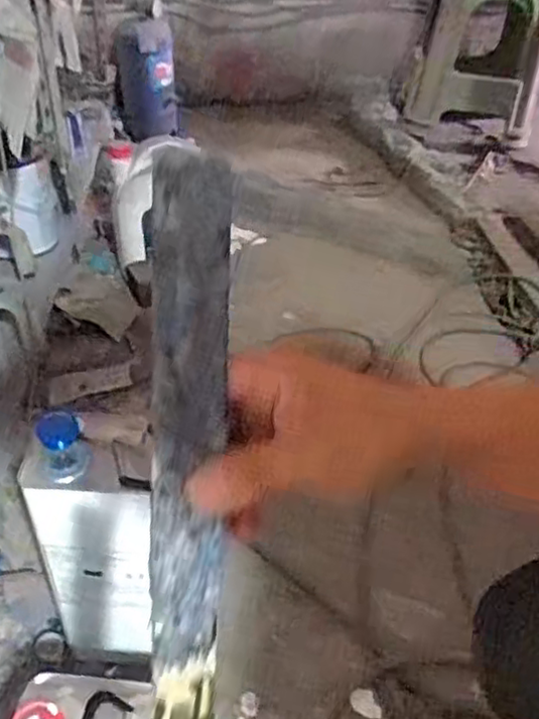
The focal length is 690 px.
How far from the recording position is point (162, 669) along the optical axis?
0.983 ft

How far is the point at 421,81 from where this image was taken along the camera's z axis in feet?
8.315

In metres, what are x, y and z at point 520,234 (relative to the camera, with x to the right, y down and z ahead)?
(0.715, -0.353, 2.000)

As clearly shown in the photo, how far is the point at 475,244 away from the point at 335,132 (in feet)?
3.284

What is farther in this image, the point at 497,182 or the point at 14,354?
the point at 497,182

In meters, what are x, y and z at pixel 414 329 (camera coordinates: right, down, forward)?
(0.312, -0.063, 1.493)

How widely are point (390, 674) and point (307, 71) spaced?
2456 millimetres

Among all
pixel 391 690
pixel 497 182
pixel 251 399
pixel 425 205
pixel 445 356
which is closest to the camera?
pixel 251 399

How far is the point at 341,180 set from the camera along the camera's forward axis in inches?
91.48

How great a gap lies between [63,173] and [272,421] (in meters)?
1.321

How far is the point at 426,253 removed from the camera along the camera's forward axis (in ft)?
5.848

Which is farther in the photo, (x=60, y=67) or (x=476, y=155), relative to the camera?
(x=476, y=155)

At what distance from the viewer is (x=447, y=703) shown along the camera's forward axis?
0.775m

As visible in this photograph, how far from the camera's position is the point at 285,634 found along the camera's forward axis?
839 mm

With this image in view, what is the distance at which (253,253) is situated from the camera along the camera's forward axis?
1815 millimetres

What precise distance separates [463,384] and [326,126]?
1.561 m

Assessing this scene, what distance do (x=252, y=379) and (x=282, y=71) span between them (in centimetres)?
254.2

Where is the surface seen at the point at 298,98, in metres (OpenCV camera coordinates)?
(0.113, -0.997, 2.745)

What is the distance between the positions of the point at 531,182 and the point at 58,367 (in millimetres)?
1713

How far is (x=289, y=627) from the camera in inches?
33.28

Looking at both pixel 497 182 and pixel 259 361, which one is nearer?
pixel 259 361

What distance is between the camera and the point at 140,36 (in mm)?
2220

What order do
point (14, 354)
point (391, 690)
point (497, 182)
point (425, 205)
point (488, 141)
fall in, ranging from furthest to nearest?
point (488, 141), point (497, 182), point (425, 205), point (14, 354), point (391, 690)
